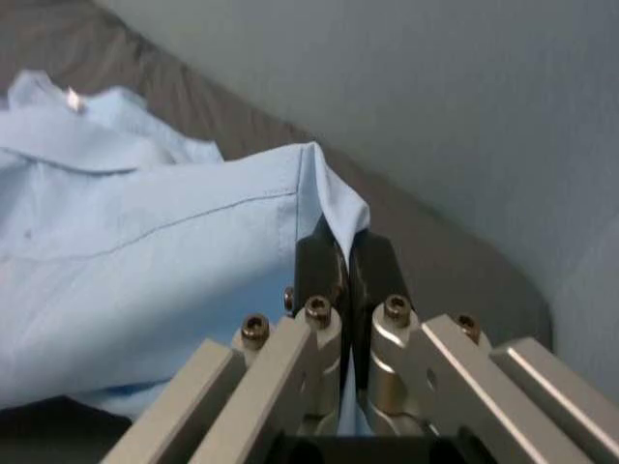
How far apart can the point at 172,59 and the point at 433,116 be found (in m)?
0.57

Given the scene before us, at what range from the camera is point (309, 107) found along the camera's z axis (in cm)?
52.6

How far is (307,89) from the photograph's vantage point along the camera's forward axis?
514 mm

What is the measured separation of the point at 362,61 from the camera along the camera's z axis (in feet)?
1.44

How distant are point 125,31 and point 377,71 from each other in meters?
0.66

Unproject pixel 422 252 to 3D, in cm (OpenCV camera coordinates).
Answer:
(15.7, 1.9, 42.5)

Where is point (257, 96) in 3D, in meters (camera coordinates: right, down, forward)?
(-0.091, -0.194, 0.589)

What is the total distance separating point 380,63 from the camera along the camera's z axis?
42.4cm

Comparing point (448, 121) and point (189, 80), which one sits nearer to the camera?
point (448, 121)

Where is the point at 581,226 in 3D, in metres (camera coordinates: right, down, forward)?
(0.309, -0.006, 0.349)

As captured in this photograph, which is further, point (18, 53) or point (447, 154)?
point (18, 53)

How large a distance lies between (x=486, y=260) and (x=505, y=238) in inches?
1.23

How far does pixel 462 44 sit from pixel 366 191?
191 mm

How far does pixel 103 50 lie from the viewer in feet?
2.21

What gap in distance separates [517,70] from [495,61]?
0.02m

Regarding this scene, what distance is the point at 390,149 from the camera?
0.47 m

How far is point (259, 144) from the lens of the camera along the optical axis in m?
0.55

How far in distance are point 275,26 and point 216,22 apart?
0.476 feet

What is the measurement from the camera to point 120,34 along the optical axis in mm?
738

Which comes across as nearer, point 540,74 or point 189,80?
point 540,74

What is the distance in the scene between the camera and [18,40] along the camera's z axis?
2.152ft
